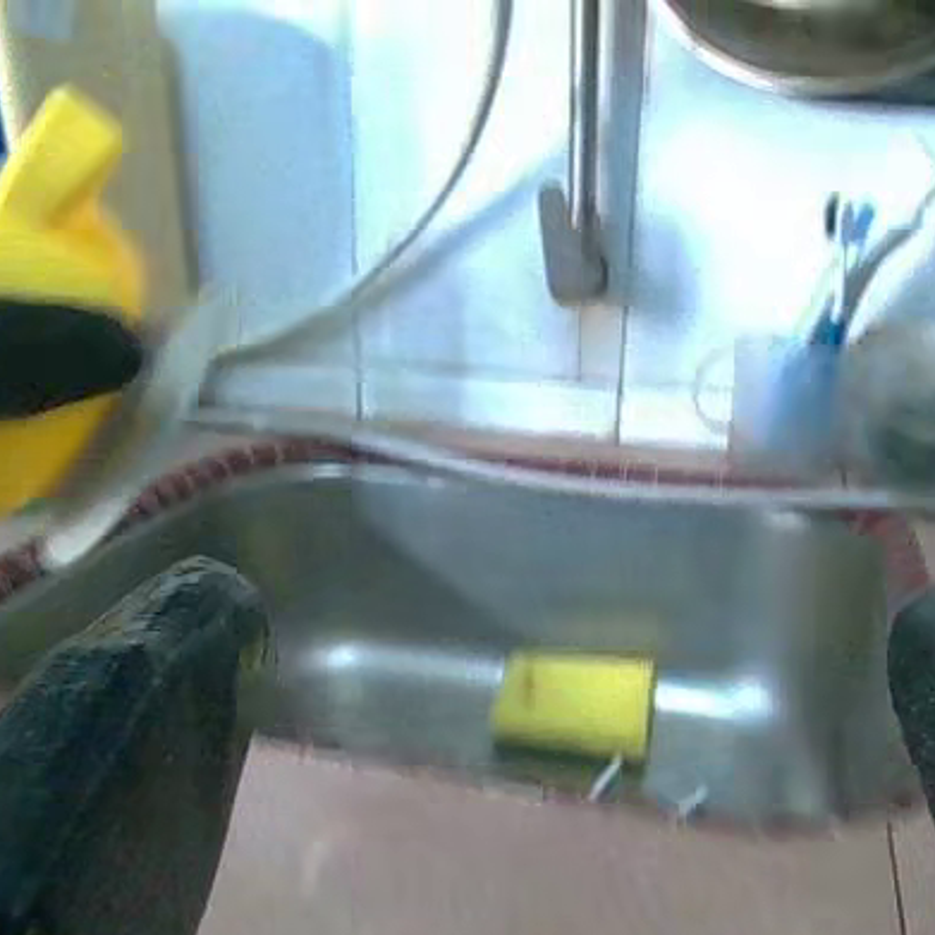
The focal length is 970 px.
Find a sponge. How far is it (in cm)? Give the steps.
Position in the image: (572, 706)
Edges: (495, 700), (652, 715)
Apparent size = √((652 - 495)² + (715 - 700)²) = 158 px
Physical size ≈ 9.7 cm
Distance = focal length × physical size / apparent size = 970 × 9.7 / 158 = 59.6 cm
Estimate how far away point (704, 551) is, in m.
0.579
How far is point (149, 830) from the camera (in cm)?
7.0
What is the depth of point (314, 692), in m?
0.639
